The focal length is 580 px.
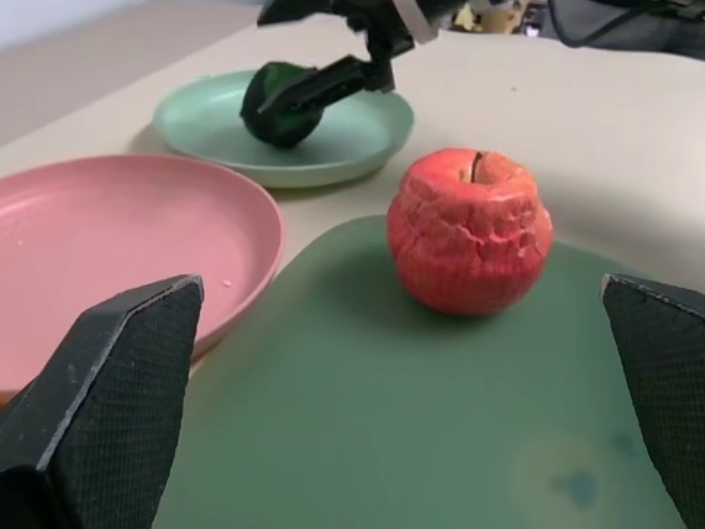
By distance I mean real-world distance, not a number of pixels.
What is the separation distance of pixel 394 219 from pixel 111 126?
0.298m

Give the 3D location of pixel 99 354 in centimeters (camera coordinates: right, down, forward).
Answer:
(-2.9, 1.0, 6.7)

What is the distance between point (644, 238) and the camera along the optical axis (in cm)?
34.4

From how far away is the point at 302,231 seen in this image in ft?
1.108

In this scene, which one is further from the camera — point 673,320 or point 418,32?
point 418,32

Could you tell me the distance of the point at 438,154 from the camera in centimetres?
27.1

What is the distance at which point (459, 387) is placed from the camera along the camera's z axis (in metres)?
0.242

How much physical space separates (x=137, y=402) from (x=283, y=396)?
0.166 metres

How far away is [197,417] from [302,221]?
0.151m

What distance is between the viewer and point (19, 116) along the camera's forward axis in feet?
1.538

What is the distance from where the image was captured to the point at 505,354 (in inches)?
10.17

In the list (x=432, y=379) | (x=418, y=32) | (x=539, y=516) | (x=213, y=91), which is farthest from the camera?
(x=213, y=91)

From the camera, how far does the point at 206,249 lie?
1.017 ft

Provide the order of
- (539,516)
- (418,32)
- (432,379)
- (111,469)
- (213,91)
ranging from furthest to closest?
1. (213,91)
2. (418,32)
3. (432,379)
4. (539,516)
5. (111,469)

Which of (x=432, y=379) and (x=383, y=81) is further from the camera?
(x=383, y=81)

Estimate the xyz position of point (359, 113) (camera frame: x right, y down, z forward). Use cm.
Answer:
(0.6, -12.5, 47.4)

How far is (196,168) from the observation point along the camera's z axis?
1.156ft

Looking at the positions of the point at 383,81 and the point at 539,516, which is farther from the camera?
the point at 383,81

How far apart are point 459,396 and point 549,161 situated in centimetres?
25.0

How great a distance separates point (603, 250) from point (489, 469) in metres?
0.174

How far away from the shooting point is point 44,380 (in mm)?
65

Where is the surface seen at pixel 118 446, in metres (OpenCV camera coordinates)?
(-0.028, 0.021, 0.068)

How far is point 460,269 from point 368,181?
158 millimetres
